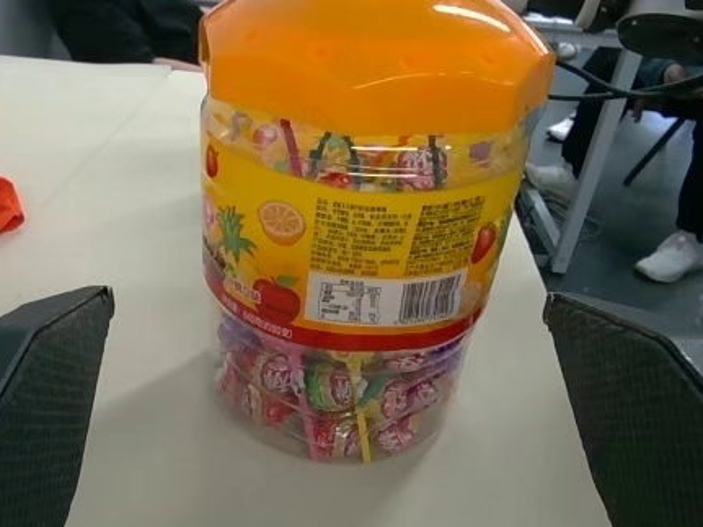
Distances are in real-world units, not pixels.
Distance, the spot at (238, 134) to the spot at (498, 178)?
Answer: 4 inches
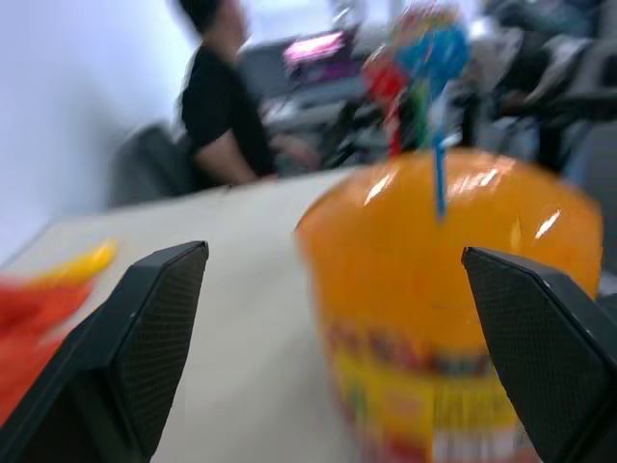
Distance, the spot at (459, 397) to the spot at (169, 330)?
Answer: 5 inches
